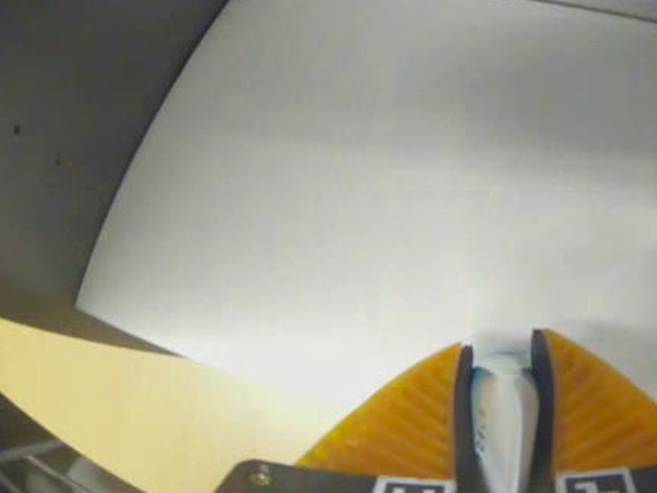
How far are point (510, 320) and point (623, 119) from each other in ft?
0.414

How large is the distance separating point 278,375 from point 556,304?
121 millimetres

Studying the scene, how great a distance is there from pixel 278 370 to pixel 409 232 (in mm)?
89

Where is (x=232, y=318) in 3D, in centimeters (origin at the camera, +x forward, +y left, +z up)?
(22.1, 4.4, -3.7)

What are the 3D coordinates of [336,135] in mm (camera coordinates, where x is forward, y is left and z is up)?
(236, -3, 59)

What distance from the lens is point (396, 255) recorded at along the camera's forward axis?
8.35 inches

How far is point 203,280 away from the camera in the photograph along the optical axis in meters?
0.229

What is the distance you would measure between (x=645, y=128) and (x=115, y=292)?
280 mm

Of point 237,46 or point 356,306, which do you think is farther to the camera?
point 237,46

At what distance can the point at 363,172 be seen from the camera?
22.7 cm

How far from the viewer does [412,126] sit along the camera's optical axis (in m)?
0.228

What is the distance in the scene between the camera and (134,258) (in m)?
0.242

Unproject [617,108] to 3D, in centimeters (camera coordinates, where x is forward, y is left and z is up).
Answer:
(20.7, -13.9, 7.6)

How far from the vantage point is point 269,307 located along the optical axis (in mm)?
218

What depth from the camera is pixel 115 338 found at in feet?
0.789

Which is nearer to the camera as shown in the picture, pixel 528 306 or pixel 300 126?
pixel 528 306

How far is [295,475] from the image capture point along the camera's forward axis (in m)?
0.085

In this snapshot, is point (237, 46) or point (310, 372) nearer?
point (310, 372)

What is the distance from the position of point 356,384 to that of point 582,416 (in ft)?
0.377

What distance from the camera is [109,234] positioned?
25.0 centimetres

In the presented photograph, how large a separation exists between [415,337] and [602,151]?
5.10 inches
